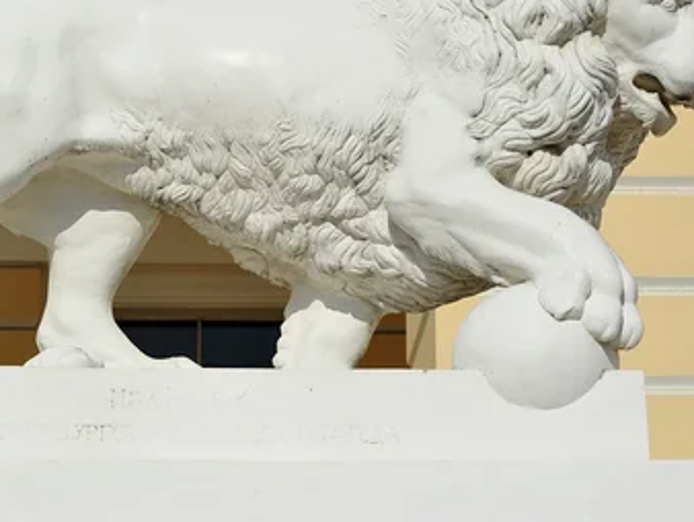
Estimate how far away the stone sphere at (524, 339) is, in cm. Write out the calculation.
Edge pixels: (470, 310), (582, 396)
Actual span ≈ 26.7 cm
Apparent span = √((582 − 470)² + (396 − 310)²) = 141 px
Focal length ≈ 2050 px
Distance = focal length × actual span ÷ apparent span = 2050 × 26.7 ÷ 141 = 388.2 cm
